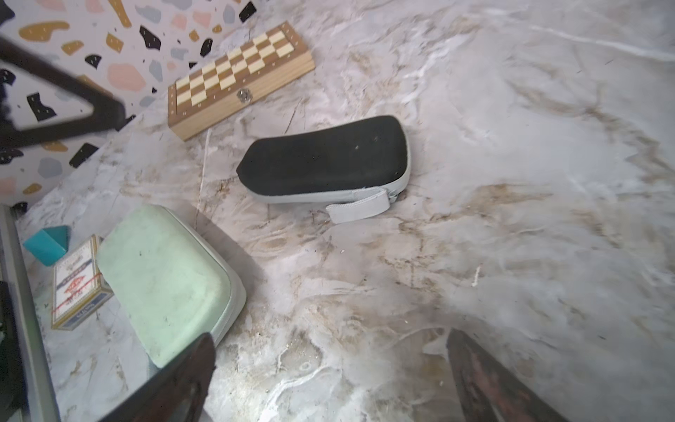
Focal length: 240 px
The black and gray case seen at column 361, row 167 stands 5cm high.
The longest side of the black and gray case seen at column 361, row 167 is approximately 16cm.
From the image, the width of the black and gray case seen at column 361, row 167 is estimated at 9cm.
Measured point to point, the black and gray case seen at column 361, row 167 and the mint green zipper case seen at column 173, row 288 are 19cm apart.
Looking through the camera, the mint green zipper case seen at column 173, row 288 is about 20cm away.
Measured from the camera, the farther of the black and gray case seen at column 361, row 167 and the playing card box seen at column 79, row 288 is the playing card box.
